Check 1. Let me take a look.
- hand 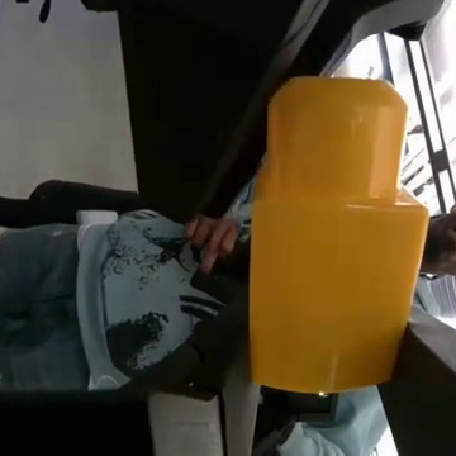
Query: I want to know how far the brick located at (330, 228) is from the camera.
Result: About 73 mm.
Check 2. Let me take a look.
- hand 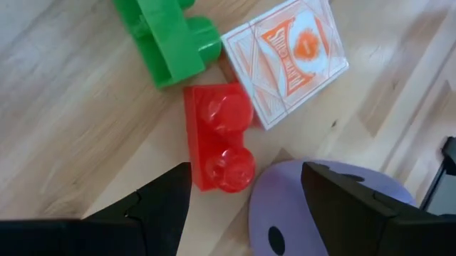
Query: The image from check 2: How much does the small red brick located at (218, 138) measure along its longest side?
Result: About 57 mm.
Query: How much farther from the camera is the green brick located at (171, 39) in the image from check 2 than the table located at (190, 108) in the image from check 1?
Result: 34 mm.
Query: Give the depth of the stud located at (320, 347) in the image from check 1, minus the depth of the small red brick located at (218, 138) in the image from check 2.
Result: -46 mm.
